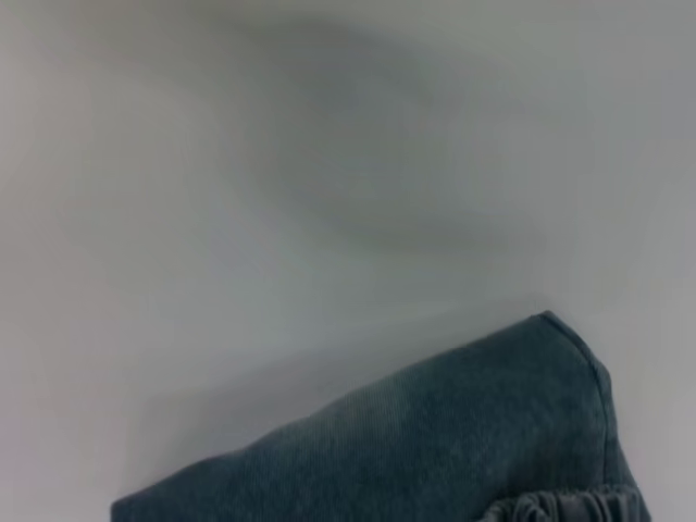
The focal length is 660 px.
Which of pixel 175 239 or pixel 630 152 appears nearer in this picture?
pixel 175 239

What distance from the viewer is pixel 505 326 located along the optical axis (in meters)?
0.303

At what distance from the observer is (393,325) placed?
289mm

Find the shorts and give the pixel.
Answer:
[436,436]

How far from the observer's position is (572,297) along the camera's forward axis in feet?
1.044

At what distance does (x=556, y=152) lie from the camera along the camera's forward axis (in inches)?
13.36

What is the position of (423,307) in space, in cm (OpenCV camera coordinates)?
(3.1, 2.0, 29.6)

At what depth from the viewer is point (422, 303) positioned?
0.296m

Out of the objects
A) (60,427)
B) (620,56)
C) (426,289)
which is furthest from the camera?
(620,56)

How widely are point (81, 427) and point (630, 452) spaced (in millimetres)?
234

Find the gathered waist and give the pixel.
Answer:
(566,507)

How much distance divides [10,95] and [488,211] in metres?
0.215

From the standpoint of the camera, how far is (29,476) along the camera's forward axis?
0.237 m

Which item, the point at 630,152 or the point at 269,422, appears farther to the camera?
the point at 630,152

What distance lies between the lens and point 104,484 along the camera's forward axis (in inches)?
9.59

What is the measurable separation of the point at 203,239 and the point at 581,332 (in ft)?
0.590

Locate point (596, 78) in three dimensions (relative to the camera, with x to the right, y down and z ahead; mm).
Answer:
(131, -100, 360)

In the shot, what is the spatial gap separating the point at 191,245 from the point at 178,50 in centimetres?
9.1

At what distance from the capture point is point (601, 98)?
35.7cm
